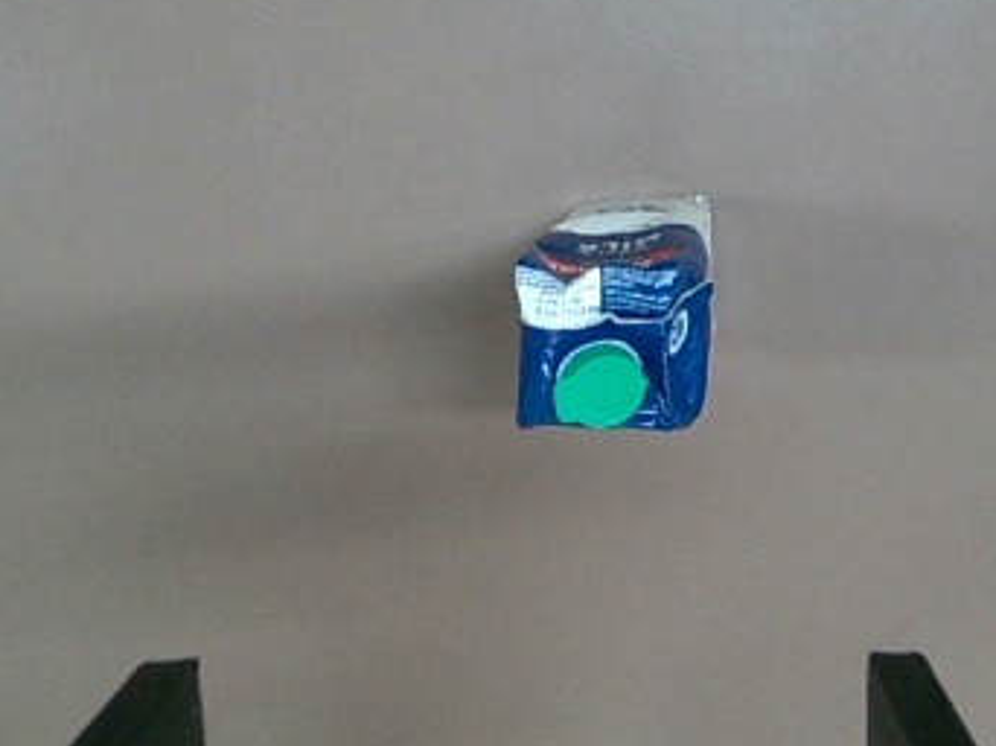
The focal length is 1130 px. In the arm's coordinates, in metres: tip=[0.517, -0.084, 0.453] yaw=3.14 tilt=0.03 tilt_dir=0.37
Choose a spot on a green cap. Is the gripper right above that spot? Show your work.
Green cap: at (598, 389)
Spot straight below the gripper: (594, 338)
Offset right in the picture ≈ 0.001 m
Offset up in the picture ≈ -0.019 m
Picture right, in the arm's axes = (cos(yaw), sin(yaw)) = (cos(3.14), sin(3.14)) = (-1.000, 0.002)
Picture up, in the arm's axes = (-sin(yaw), cos(yaw)) = (-0.002, -1.000)
Move = offset right × picture right + offset up × picture up = 0.001 × (-1.000, 0.002) + (-0.019) × (-0.002, -1.000) = (-0.001, 0.019) m
Goal = tip + move = (0.517, -0.084) + (-0.001, 0.019) = (0.516, -0.065) m
Distance to move = √((-0.001)² + 0.019²) = 0.019 m
Lined up (within 0.02 m)? 0.019 < 0.02, so yes
